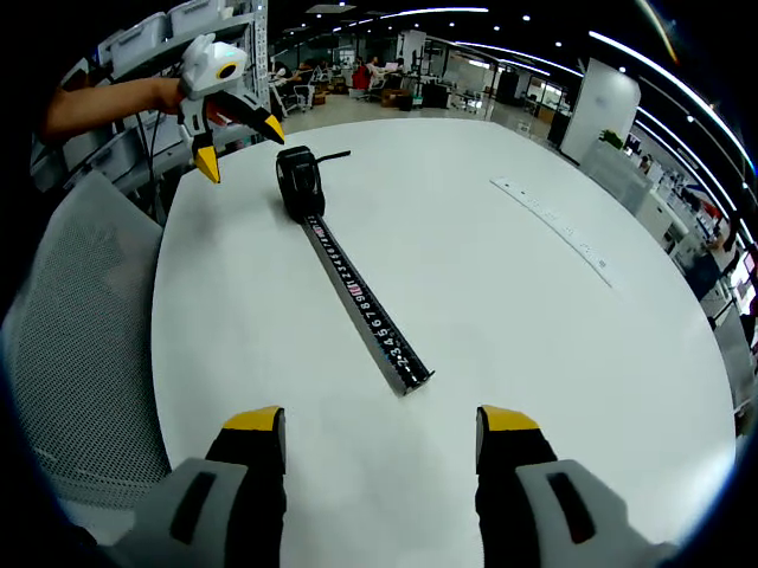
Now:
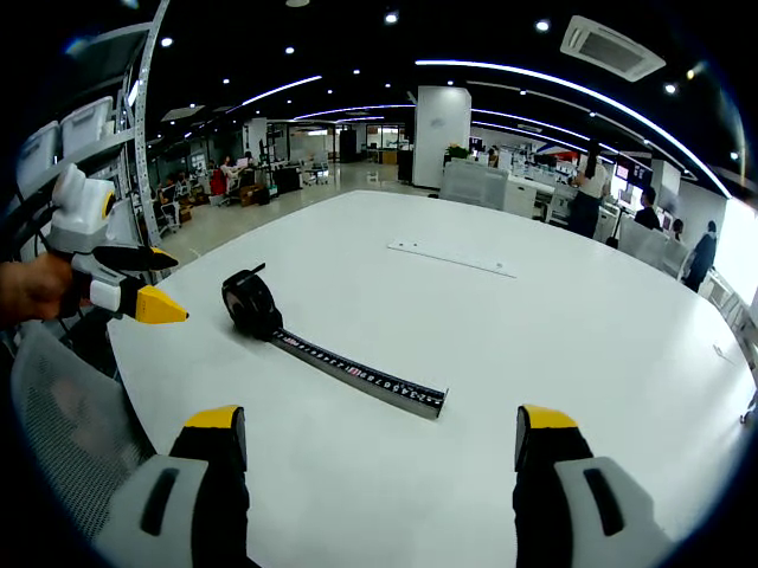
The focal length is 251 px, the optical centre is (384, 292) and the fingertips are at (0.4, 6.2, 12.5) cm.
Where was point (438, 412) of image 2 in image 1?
[408, 391]
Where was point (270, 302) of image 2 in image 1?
[316, 181]
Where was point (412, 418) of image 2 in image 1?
[382, 381]
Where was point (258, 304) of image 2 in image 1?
[300, 181]
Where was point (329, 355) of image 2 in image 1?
[344, 260]
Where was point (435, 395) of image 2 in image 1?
[418, 369]
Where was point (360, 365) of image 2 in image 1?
[366, 285]
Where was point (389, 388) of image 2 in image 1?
[374, 329]
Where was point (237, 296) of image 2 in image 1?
[281, 167]
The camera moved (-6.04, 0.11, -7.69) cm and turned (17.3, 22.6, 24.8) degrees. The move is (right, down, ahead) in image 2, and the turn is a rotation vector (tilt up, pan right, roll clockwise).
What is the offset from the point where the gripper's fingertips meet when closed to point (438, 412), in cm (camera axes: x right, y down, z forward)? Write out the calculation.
Same point in image 1: (408, 391)
Lens distortion: too large to triangulate
Estimated depth ≈ 22.4 cm
Right of the camera ≈ 5.4 cm
Down from the camera ≈ 11.9 cm
Offset = (right, down, depth) − fingertips = (5.4, 11.9, 22.4) − (0.4, 6.2, 12.5) = (5.0, 5.7, 9.9) cm
Between the fingers? no
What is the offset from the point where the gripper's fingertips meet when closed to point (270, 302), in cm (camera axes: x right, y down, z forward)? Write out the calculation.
Same point in image 1: (316, 181)
Lens distortion: small
With the camera's turn undone = (316, 181) rotated by (-17.3, -22.6, -24.8) degrees = (168, 314)
Shift in x = 168 − 270 = -102 px
Pixels from centre = 168 − 384 = -216 px
Depth = (focal length × move right − pixels from centre × move ahead) ÷ shift = (251 × (-6.04) − (-216) × (-7.69)) ÷ (-102) = (-1516.04 − 1661.04) ÷ (-102) = -3177.08 ÷ (-102) = 31.1 cm
Right of the camera ≈ -15.2 cm
Down from the camera ≈ 1.3 cm
Offset = (right, down, depth) − fingertips = (-15.2, 1.3, 31.1) − (0.4, 6.2, 12.5) = (-15.6, -4.9, 18.6) cm
Between the fingers? no
